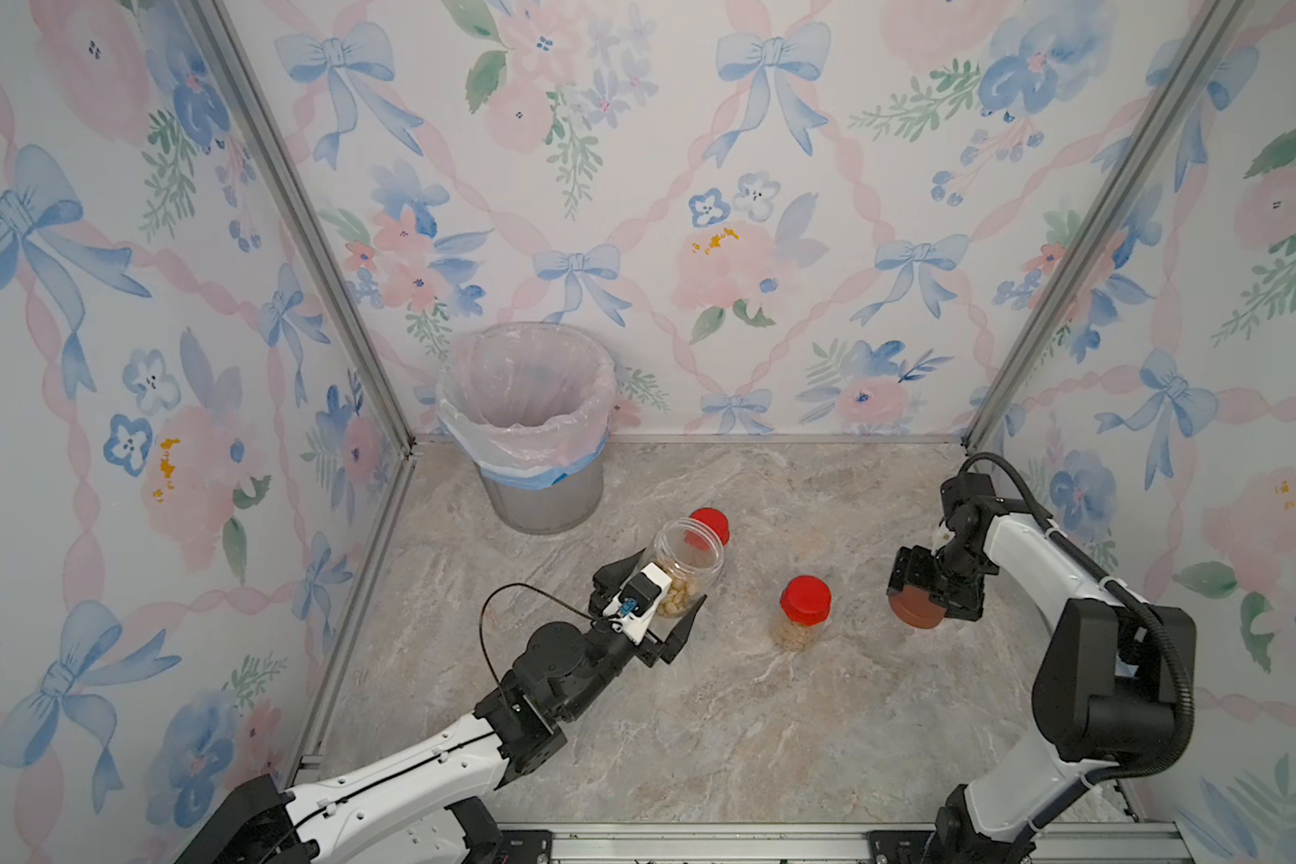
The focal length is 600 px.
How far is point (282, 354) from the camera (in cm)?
87.4
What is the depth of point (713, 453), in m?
1.214
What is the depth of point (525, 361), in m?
1.028
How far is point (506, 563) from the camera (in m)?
1.052
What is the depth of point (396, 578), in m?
1.032
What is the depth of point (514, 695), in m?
0.624
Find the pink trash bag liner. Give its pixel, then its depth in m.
(530, 404), 1.069 m
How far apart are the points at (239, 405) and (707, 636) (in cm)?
73.7
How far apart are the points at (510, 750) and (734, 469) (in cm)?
75.2
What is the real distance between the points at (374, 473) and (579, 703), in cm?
77.2
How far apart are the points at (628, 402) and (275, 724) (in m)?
0.794
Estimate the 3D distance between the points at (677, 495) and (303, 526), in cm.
63.0
